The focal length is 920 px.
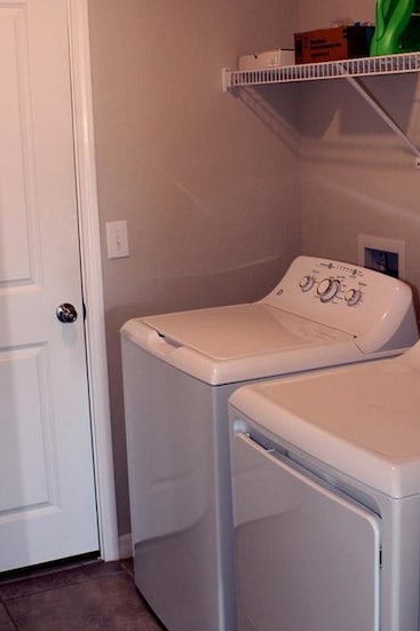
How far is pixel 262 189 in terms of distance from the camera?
334cm

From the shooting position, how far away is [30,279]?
3.06 metres

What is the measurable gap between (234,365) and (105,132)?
3.61 ft

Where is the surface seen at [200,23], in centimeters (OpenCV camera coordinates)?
(-3, -100, 314)

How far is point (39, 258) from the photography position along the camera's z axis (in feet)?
10.0

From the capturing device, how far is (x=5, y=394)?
10.1ft

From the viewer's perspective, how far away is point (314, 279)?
117 inches

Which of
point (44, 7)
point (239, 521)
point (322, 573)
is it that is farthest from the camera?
point (44, 7)

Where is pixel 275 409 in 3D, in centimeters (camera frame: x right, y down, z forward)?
(14, 21, 201)

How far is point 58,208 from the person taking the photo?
10.0ft

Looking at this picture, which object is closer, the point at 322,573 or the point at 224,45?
the point at 322,573

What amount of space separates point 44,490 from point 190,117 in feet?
4.57

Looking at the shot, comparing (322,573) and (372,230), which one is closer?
(322,573)

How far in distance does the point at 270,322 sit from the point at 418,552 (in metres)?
1.26

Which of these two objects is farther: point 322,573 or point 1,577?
point 1,577

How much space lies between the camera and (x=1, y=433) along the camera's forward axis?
3093 millimetres

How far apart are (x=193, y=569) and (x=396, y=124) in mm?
1454

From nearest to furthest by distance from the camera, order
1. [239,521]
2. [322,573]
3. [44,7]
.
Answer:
[322,573] → [239,521] → [44,7]

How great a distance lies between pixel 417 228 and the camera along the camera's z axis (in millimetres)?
2784

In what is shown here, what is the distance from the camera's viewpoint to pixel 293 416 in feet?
6.39

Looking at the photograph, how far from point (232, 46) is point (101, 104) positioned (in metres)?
0.53

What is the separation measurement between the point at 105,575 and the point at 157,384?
931 millimetres

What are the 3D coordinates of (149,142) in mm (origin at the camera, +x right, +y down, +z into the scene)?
(-207, -590, 3125)
